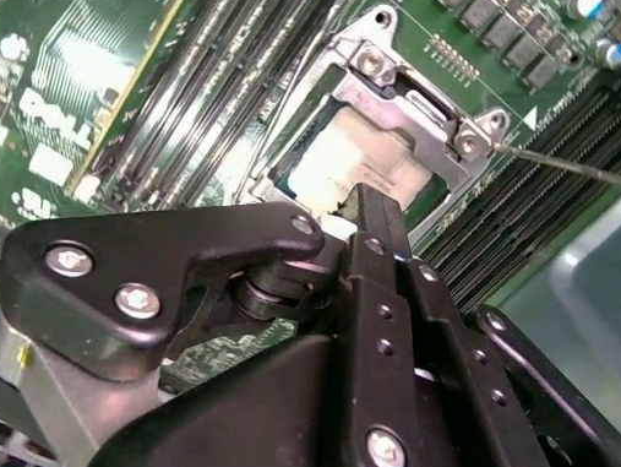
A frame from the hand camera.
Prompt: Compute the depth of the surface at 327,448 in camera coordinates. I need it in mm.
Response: It's roughly 64 mm from the lens.

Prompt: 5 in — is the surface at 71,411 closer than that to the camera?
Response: Yes

